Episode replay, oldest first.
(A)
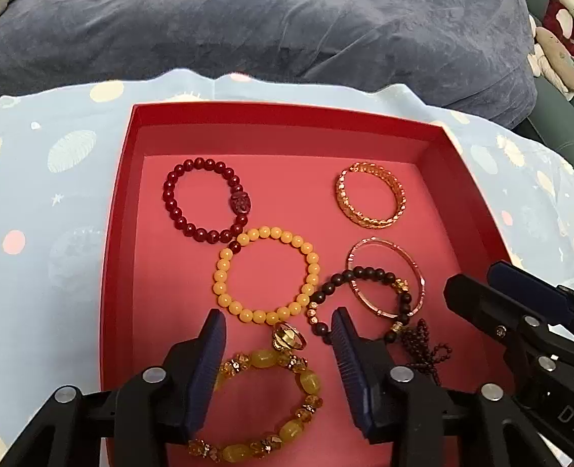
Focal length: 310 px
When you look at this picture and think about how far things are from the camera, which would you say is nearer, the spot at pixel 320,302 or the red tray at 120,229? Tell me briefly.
I'd say the red tray at 120,229.
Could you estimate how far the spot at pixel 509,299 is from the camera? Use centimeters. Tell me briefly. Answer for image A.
It's about 10.3 centimeters away.
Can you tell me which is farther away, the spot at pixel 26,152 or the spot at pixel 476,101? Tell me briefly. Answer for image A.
Probably the spot at pixel 476,101.
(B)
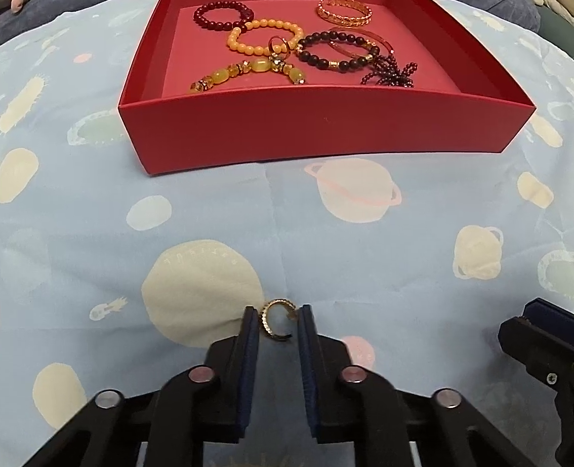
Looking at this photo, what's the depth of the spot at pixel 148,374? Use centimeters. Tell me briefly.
Looks like 11.2 centimeters.
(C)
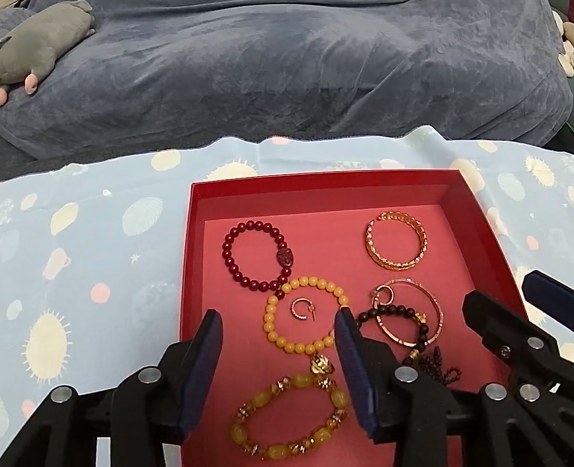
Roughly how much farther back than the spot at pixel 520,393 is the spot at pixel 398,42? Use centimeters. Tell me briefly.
62.2 centimeters, approximately.
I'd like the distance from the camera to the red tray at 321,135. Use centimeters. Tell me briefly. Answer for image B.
The camera is 15.1 centimeters from the red tray at 321,135.
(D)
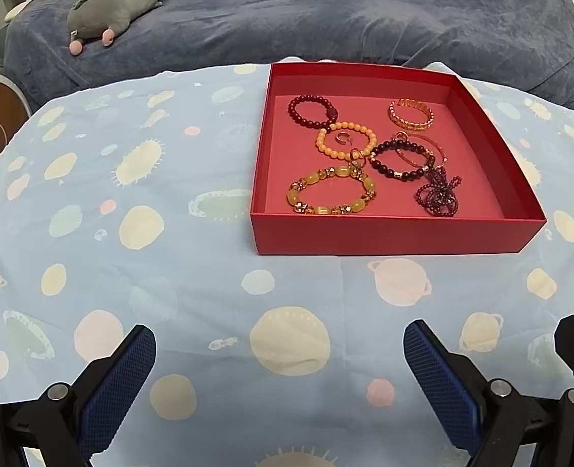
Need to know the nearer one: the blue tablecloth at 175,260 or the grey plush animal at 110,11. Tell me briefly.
The blue tablecloth, by the look of it.
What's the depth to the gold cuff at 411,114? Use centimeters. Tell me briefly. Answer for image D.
Somewhere near 34.6 centimeters.
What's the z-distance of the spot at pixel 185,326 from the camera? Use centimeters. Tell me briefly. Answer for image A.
It's roughly 15.7 centimeters from the lens.
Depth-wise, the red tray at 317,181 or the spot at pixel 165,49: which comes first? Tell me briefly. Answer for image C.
That's the red tray at 317,181.
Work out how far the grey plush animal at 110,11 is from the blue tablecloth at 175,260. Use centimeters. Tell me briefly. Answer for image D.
That's roughly 99.9 centimeters.
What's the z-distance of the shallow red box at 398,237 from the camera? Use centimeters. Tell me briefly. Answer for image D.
Maybe 21.4 centimeters.
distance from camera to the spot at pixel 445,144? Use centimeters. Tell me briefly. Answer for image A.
The spot at pixel 445,144 sits about 23.0 centimeters away.
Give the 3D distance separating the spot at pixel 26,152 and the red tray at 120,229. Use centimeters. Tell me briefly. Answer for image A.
~15.1 centimeters
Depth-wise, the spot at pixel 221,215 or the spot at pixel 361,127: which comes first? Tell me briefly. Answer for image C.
I'd say the spot at pixel 221,215.
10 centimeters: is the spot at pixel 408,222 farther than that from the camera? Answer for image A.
yes
